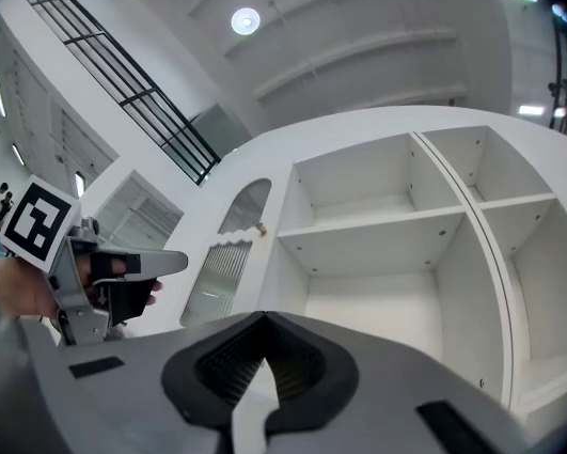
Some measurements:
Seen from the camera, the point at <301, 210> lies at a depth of 1.8 feet.
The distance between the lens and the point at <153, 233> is 8.5 feet.
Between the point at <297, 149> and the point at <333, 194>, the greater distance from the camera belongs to the point at <297, 149>.
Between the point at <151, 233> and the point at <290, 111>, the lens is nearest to the point at <151, 233>.
